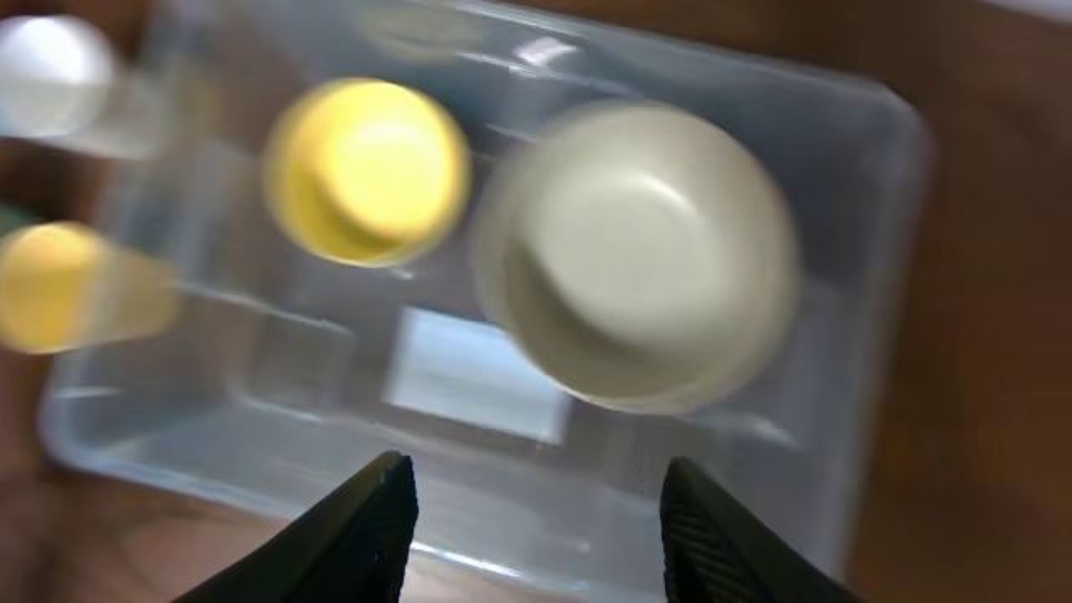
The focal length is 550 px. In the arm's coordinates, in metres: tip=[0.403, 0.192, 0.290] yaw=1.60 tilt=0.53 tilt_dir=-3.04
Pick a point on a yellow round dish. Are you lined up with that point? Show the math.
Yellow round dish: at (365, 176)
Going straight down, the gripper lands at: (548, 390)
Gap right in the picture ≈ -0.128 m
Gap up in the picture ≈ 0.148 m
Picture right, in the arm's axes = (cos(yaw), sin(yaw)) = (cos(1.60), sin(1.60)) = (-0.029, 1.000)
Picture up, in the arm's axes = (-sin(yaw), cos(yaw)) = (-1.000, -0.029)
Move = gap right × picture right + gap up × picture up = -0.128 × (-0.029, 1.000) + 0.148 × (-1.000, -0.029) = (-0.144, -0.132) m
Target = tip + move = (0.403, 0.192) + (-0.144, -0.132) = (0.259, 0.060) m
Length of the move = √((-0.144)² + (-0.132)²) = 0.195 m
Lined up (within 0.02 m)? 0.195 ≥ 0.02, so no
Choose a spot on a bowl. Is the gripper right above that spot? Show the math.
Bowl: at (639, 262)
Going straight down, the gripper lands at: (548, 390)
Gap right in the picture ≈ 0.061 m
Gap up in the picture ≈ 0.088 m
Picture right, in the arm's axes = (cos(yaw), sin(yaw)) = (cos(1.60), sin(1.60)) = (-0.029, 1.000)
Picture up, in the arm's axes = (-sin(yaw), cos(yaw)) = (-1.000, -0.029)
Move = gap right × picture right + gap up × picture up = 0.061 × (-0.029, 1.000) + 0.088 × (-1.000, -0.029) = (-0.090, 0.058) m
Target = tip + move = (0.403, 0.192) + (-0.090, 0.058) = (0.313, 0.250) m
Length of the move = √((-0.090)² + 0.058²) = 0.107 m
Lined up (within 0.02 m)? 0.107 ≥ 0.02, so no
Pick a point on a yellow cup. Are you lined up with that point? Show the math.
Yellow cup: at (57, 245)
Going straight down, the gripper lands at: (548, 390)
Gap right in the picture ≈ -0.309 m
Gap up in the picture ≈ 0.091 m
Picture right, in the arm's axes = (cos(yaw), sin(yaw)) = (cos(1.60), sin(1.60)) = (-0.029, 1.000)
Picture up, in the arm's axes = (-sin(yaw), cos(yaw)) = (-1.000, -0.029)
Move = gap right × picture right + gap up × picture up = -0.309 × (-0.029, 1.000) + 0.091 × (-1.000, -0.029) = (-0.082, -0.312) m
Target = tip + move = (0.403, 0.192) + (-0.082, -0.312) = (0.321, -0.120) m
Length of the move = √((-0.082)² + (-0.312)²) = 0.323 m
Lined up (within 0.02 m)? 0.323 ≥ 0.02, so no
